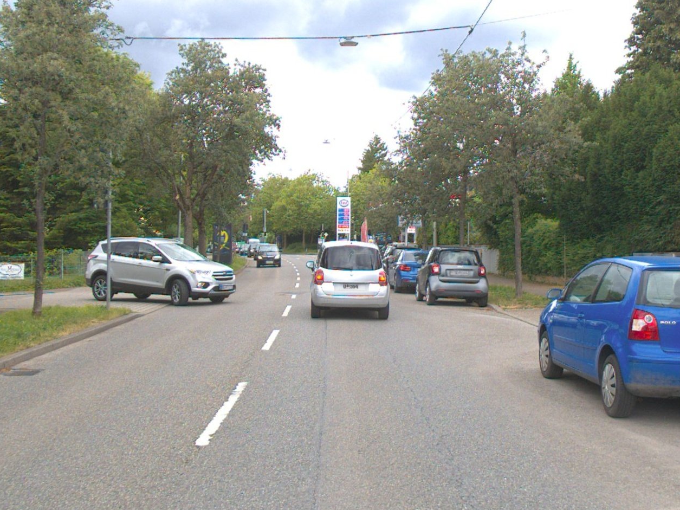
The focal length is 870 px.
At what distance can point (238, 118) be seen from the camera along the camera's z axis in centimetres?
3972

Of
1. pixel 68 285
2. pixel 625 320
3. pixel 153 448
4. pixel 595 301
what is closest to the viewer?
pixel 153 448

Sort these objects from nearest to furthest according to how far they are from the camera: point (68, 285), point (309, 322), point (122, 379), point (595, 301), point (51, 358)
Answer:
1. point (595, 301)
2. point (122, 379)
3. point (51, 358)
4. point (309, 322)
5. point (68, 285)

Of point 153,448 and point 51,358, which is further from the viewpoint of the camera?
point 51,358

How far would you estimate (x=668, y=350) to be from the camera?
7.67 meters

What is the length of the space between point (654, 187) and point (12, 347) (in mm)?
17074

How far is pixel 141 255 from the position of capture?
24.4m

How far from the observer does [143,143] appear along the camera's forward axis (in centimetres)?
4227

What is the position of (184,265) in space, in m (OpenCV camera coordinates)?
(-4.12, 0.27, 23.44)

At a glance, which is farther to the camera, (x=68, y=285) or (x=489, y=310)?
(x=68, y=285)

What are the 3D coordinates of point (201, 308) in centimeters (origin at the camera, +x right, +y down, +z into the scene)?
(-340, 124, 2168)

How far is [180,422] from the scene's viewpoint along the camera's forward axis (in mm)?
7690

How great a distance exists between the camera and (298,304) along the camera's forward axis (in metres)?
21.8

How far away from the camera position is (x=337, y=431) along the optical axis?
23.3 ft

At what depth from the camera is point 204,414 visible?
7.99m

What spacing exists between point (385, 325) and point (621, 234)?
12.0 m

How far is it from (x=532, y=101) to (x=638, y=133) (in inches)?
121

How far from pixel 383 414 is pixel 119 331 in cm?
962

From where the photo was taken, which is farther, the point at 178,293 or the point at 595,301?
the point at 178,293

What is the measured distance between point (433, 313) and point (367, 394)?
444 inches

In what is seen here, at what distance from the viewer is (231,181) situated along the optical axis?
48535 millimetres

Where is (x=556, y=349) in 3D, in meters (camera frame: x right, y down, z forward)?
(2.57, 1.07, 10.31)

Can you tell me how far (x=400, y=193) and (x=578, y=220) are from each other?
15838 millimetres
